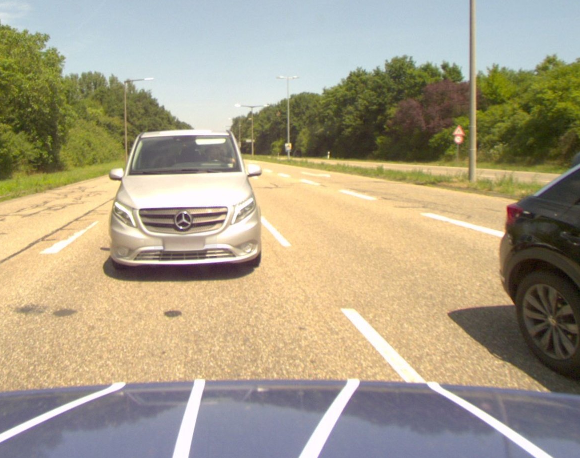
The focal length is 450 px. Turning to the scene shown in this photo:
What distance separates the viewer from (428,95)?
48938mm

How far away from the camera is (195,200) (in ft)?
17.4

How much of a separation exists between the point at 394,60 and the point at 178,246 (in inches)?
2381

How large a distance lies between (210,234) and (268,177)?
20833 millimetres

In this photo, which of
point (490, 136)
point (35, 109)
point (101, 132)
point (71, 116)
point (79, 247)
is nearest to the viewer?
point (79, 247)

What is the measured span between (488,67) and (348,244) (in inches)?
1732

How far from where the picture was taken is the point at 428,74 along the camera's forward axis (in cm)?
4920

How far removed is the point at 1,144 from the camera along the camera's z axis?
897 inches

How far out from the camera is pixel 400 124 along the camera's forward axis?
5368 centimetres

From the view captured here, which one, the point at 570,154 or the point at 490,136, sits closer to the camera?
the point at 570,154

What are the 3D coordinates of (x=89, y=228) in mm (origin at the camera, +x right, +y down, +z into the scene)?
(-4371, 32, 9329)

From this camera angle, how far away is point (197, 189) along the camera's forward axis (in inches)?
222

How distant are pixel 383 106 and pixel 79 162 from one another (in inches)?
1517

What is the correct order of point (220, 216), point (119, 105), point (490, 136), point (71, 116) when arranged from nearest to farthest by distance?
point (220, 216), point (71, 116), point (490, 136), point (119, 105)

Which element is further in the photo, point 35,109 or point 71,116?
point 71,116

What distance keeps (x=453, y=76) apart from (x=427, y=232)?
45.9 metres

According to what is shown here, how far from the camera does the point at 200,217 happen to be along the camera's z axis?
5.08 metres

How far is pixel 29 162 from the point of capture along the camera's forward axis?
90.9 ft

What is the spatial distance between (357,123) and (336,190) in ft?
163

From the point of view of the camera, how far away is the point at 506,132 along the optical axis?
3980 centimetres

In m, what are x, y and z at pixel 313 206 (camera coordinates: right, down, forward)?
(0.54, -0.69, 13.31)

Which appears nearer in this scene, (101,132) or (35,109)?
(35,109)

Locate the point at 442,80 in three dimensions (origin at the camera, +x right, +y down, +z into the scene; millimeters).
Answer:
(15671, -15958, 50446)
